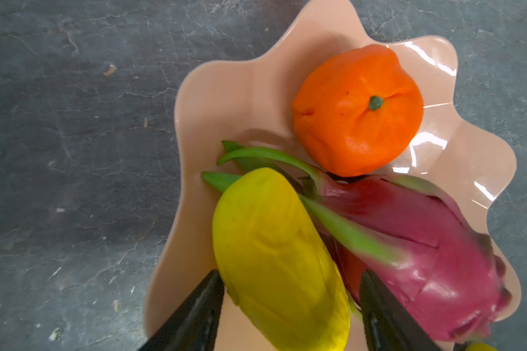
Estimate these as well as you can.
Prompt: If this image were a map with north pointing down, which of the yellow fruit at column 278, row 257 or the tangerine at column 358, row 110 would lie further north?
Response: the yellow fruit

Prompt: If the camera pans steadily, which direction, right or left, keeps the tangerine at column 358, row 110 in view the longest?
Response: right

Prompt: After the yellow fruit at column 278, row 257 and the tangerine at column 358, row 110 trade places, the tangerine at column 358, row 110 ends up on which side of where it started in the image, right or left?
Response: left

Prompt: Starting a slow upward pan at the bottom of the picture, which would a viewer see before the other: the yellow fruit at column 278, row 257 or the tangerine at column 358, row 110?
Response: the yellow fruit

